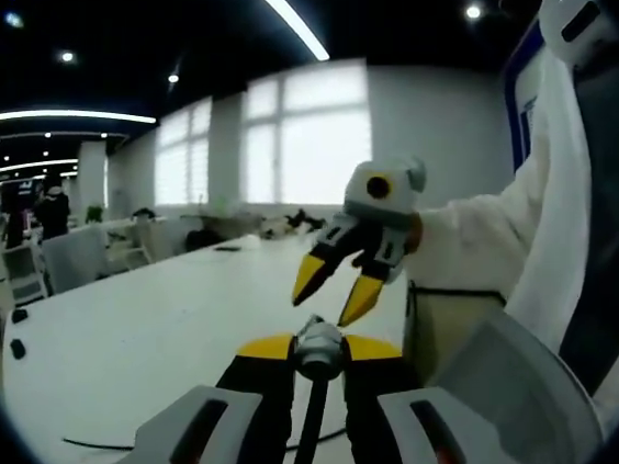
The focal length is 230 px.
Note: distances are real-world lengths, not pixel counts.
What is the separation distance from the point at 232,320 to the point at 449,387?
553 mm

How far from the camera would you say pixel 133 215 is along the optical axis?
279.5 cm

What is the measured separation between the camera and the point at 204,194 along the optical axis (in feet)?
10.340

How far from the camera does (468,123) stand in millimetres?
1790

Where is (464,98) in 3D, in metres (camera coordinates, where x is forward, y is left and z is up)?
(1.734, -1.615, 1.413)

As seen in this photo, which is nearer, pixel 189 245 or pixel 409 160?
pixel 409 160

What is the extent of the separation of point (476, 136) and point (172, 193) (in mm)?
4349

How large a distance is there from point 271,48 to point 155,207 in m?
3.335

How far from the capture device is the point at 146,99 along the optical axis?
9.330ft

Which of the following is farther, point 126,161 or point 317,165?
point 126,161

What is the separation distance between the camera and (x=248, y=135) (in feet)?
9.024

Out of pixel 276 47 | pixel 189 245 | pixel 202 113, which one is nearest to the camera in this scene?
pixel 189 245

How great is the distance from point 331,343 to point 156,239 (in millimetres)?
3067

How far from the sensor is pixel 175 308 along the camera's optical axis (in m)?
0.618

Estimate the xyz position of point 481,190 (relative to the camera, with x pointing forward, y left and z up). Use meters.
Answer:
(1.879, -1.751, 0.429)

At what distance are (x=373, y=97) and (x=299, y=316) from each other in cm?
235.7

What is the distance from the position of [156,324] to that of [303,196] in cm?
225.4

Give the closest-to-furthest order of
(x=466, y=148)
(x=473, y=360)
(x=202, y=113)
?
1. (x=473, y=360)
2. (x=466, y=148)
3. (x=202, y=113)

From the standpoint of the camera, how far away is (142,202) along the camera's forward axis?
12.423 feet

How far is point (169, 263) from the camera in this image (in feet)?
3.451

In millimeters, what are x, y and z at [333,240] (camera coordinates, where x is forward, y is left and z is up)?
(232, -24, -9)

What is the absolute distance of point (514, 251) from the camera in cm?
24.4
